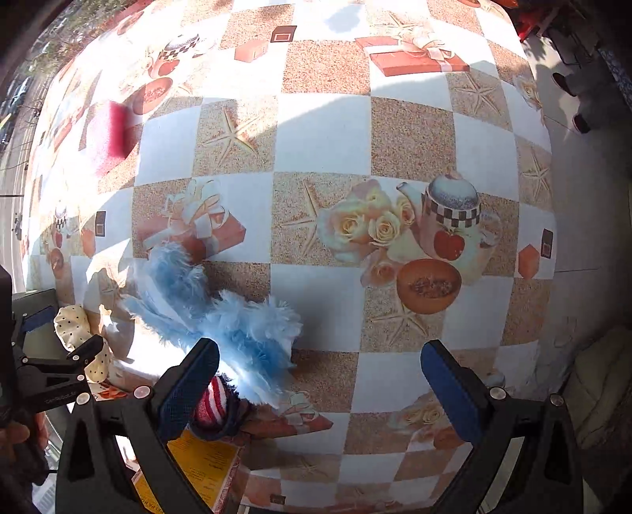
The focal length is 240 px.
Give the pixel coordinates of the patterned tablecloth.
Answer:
(324, 134)

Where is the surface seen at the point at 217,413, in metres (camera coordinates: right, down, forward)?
(-0.078, 0.110, 0.153)

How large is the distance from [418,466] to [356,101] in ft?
1.18

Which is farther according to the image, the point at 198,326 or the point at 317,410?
the point at 317,410

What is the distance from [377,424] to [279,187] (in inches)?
8.36

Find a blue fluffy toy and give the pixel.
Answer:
(221, 316)

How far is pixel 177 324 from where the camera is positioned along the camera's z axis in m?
0.15

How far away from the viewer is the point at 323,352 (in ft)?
0.57

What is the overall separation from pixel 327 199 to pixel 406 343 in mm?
120

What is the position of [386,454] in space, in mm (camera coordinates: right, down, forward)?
(69, 188, 191)

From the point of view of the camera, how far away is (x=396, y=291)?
0.17 m

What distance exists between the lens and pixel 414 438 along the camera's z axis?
0.19 metres

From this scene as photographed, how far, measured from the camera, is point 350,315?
0.555 ft

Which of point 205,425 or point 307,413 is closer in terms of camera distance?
point 205,425

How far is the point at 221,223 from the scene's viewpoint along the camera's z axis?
163mm

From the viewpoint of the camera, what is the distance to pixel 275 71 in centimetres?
14.1

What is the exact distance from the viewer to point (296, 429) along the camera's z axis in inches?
7.42

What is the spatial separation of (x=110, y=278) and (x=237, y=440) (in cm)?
19.8
